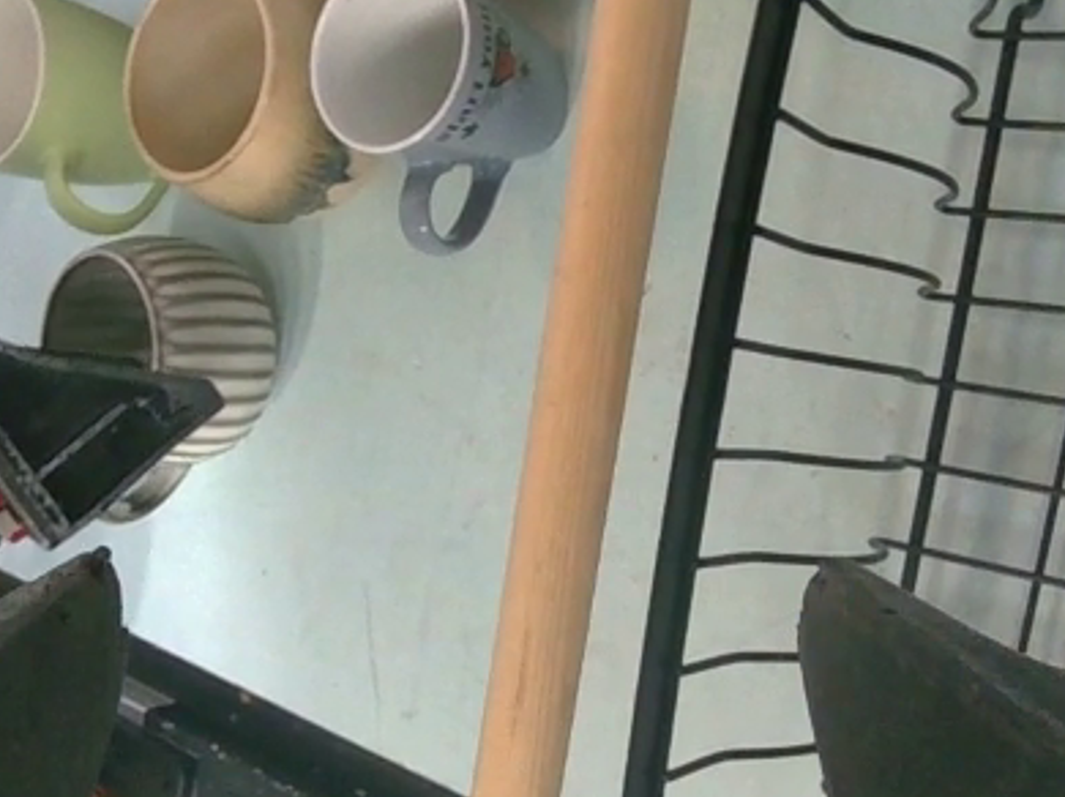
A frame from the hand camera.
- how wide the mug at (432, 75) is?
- 85 millimetres
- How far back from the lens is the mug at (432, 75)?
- 411 millimetres
